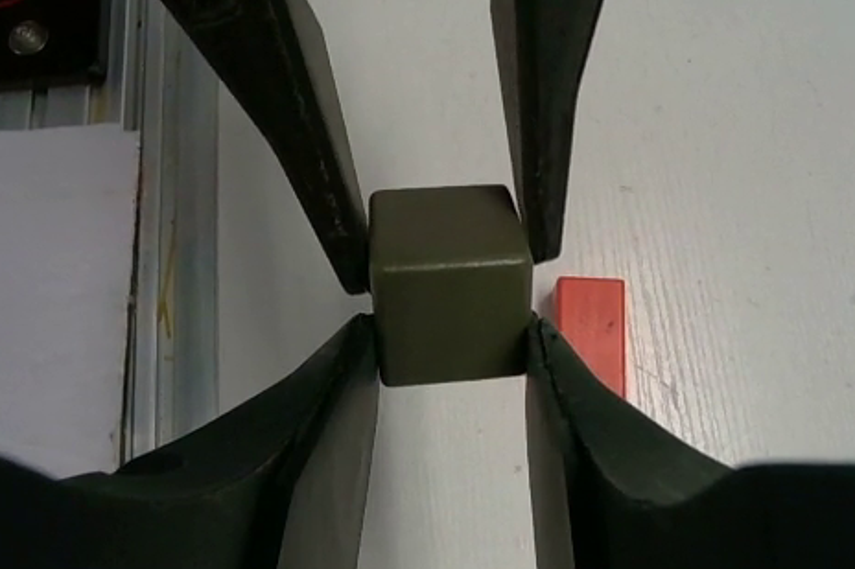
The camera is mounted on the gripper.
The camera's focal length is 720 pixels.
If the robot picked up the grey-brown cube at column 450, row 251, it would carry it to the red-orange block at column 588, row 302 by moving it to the right in the frame.
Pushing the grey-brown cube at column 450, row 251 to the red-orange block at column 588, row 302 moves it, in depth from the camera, farther
